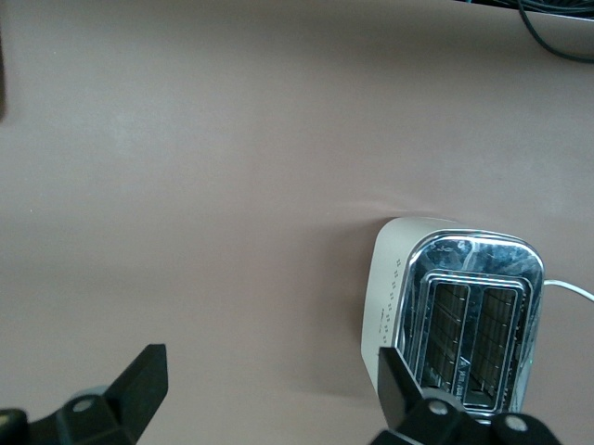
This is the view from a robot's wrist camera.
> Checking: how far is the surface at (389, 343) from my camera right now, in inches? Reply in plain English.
The surface at (389, 343) is at a depth of 15.9in.
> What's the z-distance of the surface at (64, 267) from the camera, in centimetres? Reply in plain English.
Measured from the camera, the surface at (64, 267) is 55.1cm away.
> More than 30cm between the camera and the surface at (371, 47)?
yes
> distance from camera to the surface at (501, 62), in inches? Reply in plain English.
The surface at (501, 62) has a depth from the camera of 20.7in.
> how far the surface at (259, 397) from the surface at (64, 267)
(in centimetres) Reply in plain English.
The real-world distance between the surface at (259, 397) and the surface at (64, 267) is approximately 36.8cm.
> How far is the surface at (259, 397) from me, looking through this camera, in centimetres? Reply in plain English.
In camera coordinates, the surface at (259, 397) has a depth of 57.9cm.
